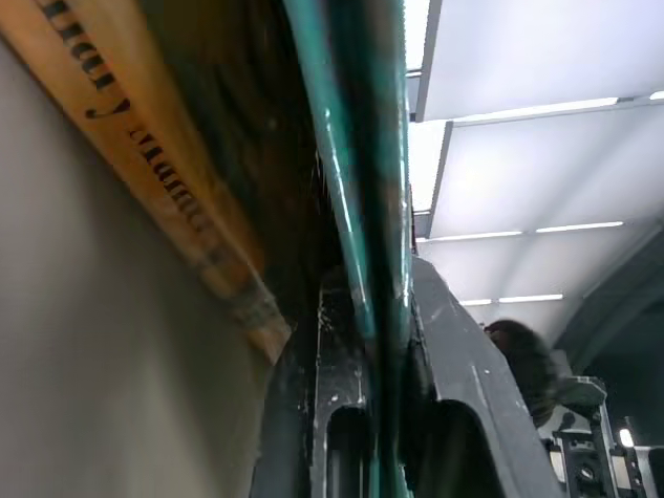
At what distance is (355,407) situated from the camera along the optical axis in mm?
60

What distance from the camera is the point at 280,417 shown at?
60 millimetres

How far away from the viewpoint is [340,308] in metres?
0.072

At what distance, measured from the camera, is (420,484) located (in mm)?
69

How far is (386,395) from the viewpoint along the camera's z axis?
2.76 inches

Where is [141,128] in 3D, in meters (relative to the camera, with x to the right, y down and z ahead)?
(-0.043, -0.027, 0.092)

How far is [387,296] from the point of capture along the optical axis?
0.066 metres

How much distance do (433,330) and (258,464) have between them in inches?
1.32

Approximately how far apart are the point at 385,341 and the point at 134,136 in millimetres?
72

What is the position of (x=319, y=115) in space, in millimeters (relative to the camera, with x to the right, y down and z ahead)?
(-2, -18, 57)

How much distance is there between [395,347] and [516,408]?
0.066 ft

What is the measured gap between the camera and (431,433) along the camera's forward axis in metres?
0.062

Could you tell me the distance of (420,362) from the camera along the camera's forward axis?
0.065m

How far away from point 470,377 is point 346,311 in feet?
0.073

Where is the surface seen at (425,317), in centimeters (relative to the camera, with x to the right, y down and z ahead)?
(1.6, 1.2, 7.0)

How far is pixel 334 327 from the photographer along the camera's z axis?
6.9cm
